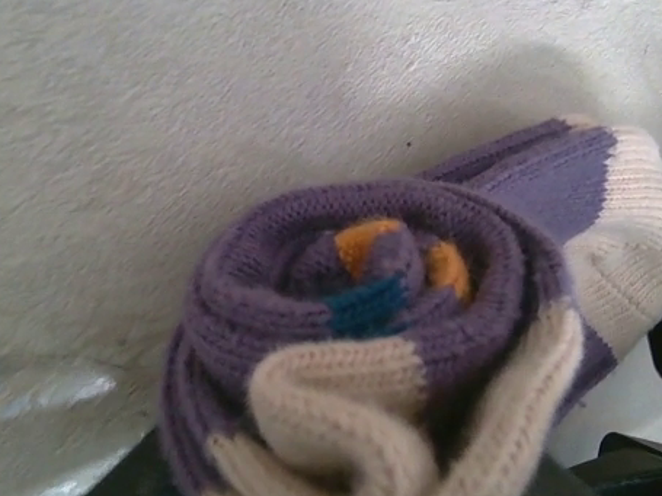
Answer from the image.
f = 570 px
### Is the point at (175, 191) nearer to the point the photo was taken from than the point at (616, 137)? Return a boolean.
True

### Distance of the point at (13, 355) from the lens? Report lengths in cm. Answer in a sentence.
The estimated depth of the point at (13, 355) from the camera is 8.2 centimeters.

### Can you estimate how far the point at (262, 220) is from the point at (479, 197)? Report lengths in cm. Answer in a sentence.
In the real scene, the point at (479, 197) and the point at (262, 220) are separated by 3.3 centimeters, point to point.

